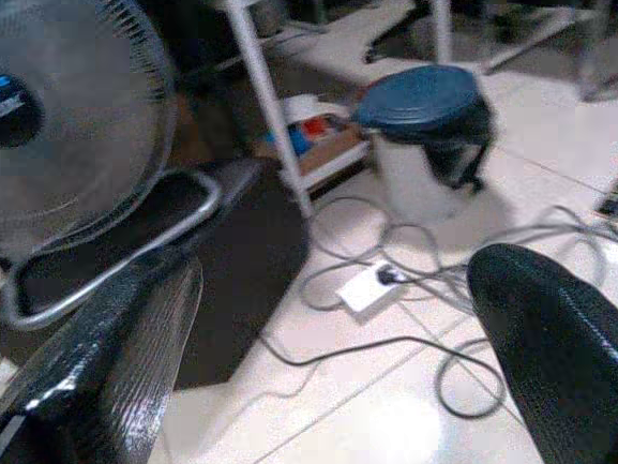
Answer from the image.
How much distance separates the camera from the spot at pixel x=420, y=367 in centimetres? Tell me briefly.
82.9 centimeters or so.
What's the camera depth reading for the spot at pixel x=290, y=455 in centimetres? Tell me briefly.
Around 77.9 centimeters.
How much distance separates the camera from the spot at pixel x=518, y=333 in centimetres? Tell me briefly.
It's about 8.6 centimeters away.
Depth reading at the spot at pixel x=467, y=181 in centimetres? Tell me briefly.
The camera is 95.7 centimeters from the spot at pixel x=467, y=181.
How far is the spot at pixel x=120, y=295 from me, looking through this camera in centimetres? Tell me briefly.
Looks like 7.2 centimeters.
